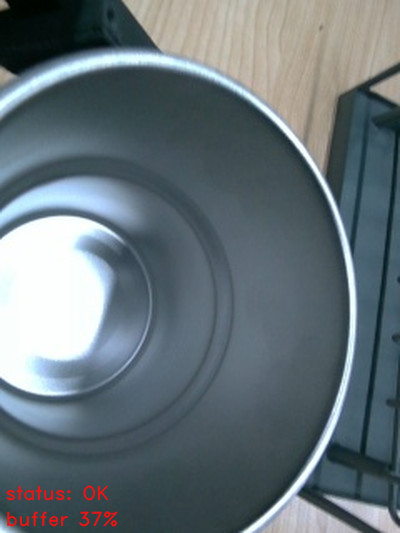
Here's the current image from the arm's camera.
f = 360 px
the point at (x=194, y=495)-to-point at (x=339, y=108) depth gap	16.8cm
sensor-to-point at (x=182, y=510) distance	5.7cm
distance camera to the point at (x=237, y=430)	7.2cm
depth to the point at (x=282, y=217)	7.6cm
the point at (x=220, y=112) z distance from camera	6.4cm
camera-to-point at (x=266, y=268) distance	8.2cm
